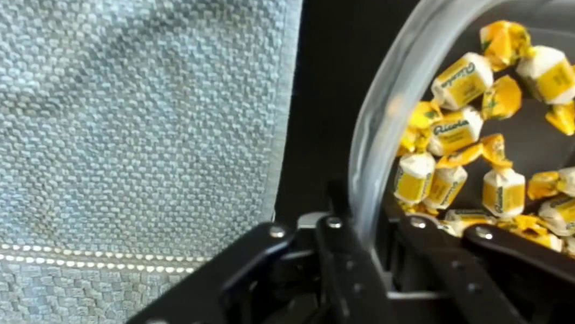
How far is pixel column 223, row 28 from me, looking through this camera?
6.6 inches.
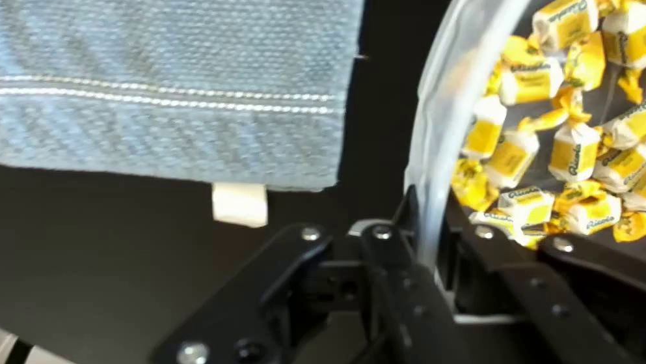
How far is the blue towel at column 136, row 48 from me, looking through this camera?
10.6 inches.
